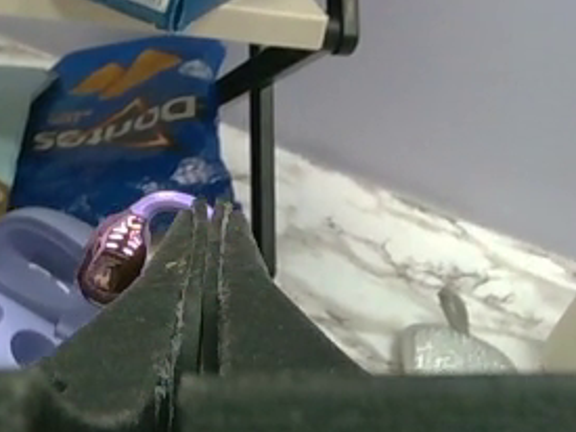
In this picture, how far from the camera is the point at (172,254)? Around 0.123 m.
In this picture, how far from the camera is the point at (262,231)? Around 0.633 m.
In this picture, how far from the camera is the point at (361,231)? Around 0.739 m.
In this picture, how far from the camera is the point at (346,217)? Around 0.751 m.
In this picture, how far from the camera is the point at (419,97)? Around 0.760 m.
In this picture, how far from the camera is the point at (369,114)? Around 0.782 m.
